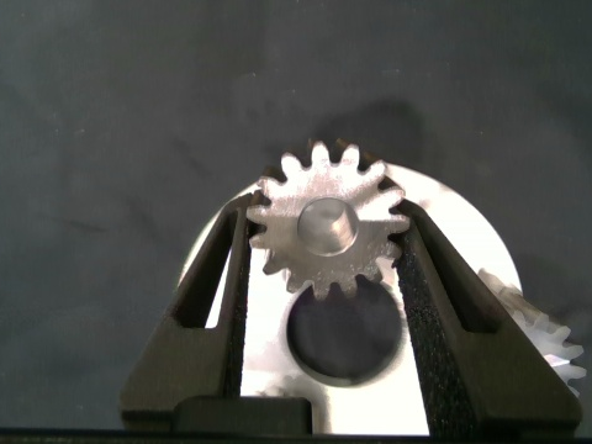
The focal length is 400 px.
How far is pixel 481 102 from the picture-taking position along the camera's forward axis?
15.5 cm

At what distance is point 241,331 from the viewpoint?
0.087 meters

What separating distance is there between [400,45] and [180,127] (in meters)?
0.092

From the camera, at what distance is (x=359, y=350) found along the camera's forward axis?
0.169 m

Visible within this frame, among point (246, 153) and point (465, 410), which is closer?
point (465, 410)

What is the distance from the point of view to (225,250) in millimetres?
100

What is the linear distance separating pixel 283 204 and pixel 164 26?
4.02 inches

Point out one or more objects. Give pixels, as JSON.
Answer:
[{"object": "planetary gear", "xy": [327, 234]}]

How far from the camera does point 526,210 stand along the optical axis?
0.526 ft

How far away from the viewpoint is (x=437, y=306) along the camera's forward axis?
83 mm

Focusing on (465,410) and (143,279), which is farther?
(143,279)

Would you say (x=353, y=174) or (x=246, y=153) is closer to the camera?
(x=353, y=174)

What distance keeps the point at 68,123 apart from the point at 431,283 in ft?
0.505

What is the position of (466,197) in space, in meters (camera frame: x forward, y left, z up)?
(0.161, -0.068, 0.010)

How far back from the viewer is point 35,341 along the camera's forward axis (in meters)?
0.178

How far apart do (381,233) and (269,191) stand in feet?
0.102

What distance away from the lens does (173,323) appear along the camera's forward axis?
0.249 ft

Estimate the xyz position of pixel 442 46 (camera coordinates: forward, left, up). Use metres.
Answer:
(0.153, -0.056, 0.067)
